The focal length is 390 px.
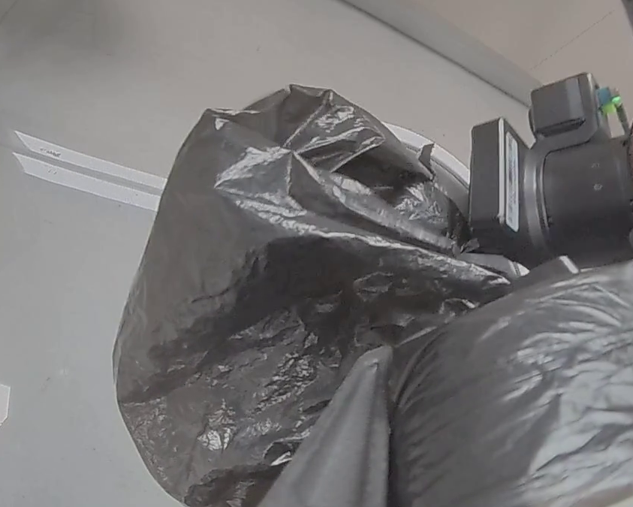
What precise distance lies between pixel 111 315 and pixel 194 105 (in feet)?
0.843

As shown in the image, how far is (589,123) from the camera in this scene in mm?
142

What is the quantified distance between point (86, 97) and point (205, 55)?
0.164 m

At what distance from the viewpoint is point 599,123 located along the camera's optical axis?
14.1cm

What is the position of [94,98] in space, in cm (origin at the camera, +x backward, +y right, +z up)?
(-39.4, -25.8, 16.0)

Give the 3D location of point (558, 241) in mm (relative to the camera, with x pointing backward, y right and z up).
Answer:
(-144, 99, 1)

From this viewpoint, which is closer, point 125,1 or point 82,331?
point 82,331

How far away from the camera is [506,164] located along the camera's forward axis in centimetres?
13.7

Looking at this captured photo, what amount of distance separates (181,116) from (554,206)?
422mm

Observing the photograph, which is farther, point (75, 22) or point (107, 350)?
point (75, 22)

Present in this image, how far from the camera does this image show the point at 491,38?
1.973 ft

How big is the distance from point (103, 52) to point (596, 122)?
1.656ft

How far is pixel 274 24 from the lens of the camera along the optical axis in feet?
1.762

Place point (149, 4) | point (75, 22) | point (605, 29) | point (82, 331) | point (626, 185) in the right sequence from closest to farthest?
point (626, 185) < point (82, 331) < point (75, 22) < point (149, 4) < point (605, 29)

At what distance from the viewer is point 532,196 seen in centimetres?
14.1

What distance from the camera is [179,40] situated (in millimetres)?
457

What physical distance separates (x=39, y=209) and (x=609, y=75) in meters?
1.005

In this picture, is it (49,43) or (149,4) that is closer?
(49,43)

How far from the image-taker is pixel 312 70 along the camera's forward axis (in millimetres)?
549

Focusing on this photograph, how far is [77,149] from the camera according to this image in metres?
0.376

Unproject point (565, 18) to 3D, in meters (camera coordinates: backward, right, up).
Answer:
(-0.520, 0.446, 0.410)

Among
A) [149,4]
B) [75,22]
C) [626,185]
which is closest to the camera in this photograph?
[626,185]

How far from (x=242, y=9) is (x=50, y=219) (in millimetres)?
402
